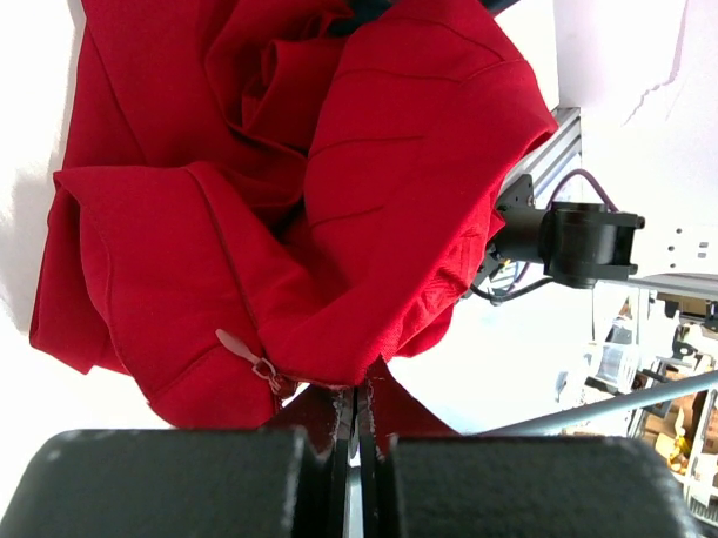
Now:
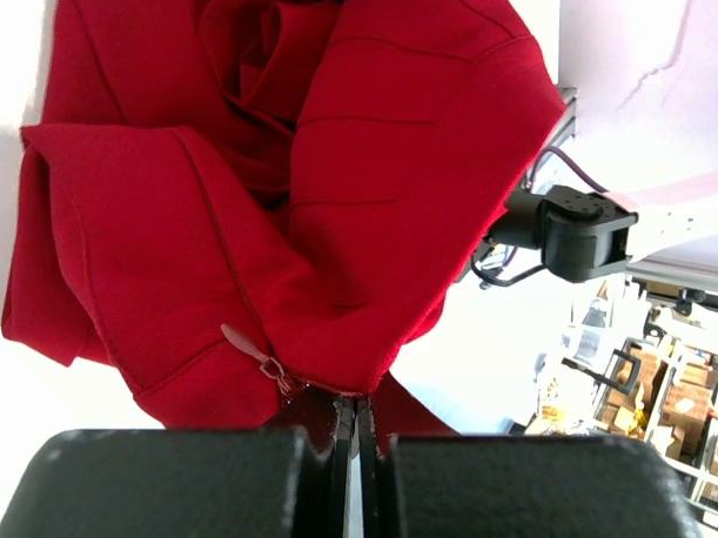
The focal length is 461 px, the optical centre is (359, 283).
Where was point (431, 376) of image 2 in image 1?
[444, 393]
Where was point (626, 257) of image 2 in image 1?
[631, 265]
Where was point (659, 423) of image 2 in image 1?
[703, 450]
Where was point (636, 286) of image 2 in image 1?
[662, 303]
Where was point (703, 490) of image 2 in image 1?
out of view
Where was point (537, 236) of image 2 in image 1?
[542, 249]
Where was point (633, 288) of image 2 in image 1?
[659, 305]
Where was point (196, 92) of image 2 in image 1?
[202, 124]
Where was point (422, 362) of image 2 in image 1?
[433, 378]
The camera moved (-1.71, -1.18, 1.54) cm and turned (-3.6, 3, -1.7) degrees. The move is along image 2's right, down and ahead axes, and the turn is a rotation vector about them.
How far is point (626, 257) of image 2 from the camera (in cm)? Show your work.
Same point in image 1: (631, 265)
Lens distortion: small
Without the rotation = (631, 265) rotated by (3.6, -3, 1.7) degrees = (601, 244)
Shift in x = 601 - 626 = -25 px
Pixels from centre = 601 - 359 = 242 px
Depth = (focal length * move right - pixels from centre * move ahead) / shift = (461 * (-1.71) - 242 * 1.54) / (-25) = (-788.31 - 372.68) / (-25) = -1160.99 / (-25) = 46.4 cm
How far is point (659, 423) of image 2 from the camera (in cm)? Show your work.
Same point in image 1: (703, 450)
Lens distortion: small
Without the rotation = (703, 450) rotated by (3.6, -3, 1.7) degrees = (656, 422)
Shift in x = 656 - 659 = -3 px, too small to triangulate
Depth: about 414.4 cm
